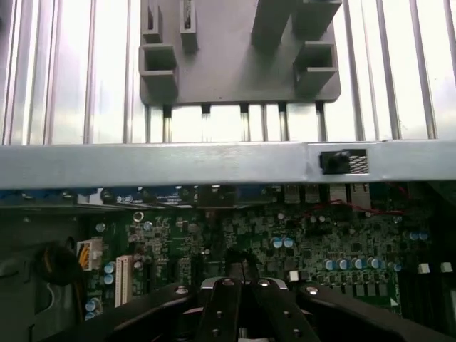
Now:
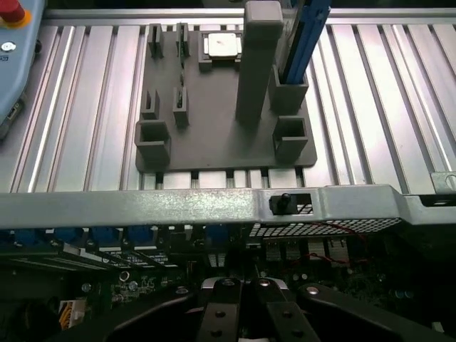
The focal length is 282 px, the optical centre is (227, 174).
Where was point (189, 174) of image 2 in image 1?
[199, 107]
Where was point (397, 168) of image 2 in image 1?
[427, 104]
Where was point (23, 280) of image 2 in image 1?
[36, 226]
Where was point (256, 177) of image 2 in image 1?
[273, 112]
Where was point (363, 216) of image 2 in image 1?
[425, 177]
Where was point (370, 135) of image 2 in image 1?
[403, 65]
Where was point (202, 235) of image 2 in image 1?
[231, 188]
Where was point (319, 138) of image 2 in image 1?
[345, 67]
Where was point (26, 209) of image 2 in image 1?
[31, 166]
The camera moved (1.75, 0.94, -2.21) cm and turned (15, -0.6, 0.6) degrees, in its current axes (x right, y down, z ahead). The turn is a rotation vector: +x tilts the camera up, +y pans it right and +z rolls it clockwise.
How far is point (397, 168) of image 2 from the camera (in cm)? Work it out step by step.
Same point in image 1: (427, 104)
Lens distortion: small
With the camera's turn undone = (427, 104) rotated by (-15, 0.6, -0.6) degrees = (425, 177)
Shift in x = 425 - 397 = 28 px
Pixels from centre = 425 - 227 = 198 px
Depth = (focal length * move right - pixels from centre * move ahead) / shift = (282 * 1.75 - 198 * (-2.21)) / 28 = (493.5 - (-437.58)) / 28 = 931.08 / 28 = 33.3 cm
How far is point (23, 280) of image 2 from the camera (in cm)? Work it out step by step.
Same point in image 1: (36, 226)
Lens distortion: small
With the camera's turn undone = (36, 226) rotated by (-15, 0.6, -0.6) degrees = (24, 310)
Shift in y = 310 - 280 = 30 px
Pixels from centre = 310 - 174 = 136 px
Depth = (focal length * move down - pixels from centre * move ahead) / shift = (282 * 0.94 - 136 * (-2.21)) / 30 = (265.08 - (-300.56)) / 30 = 565.64 / 30 = 18.9 cm
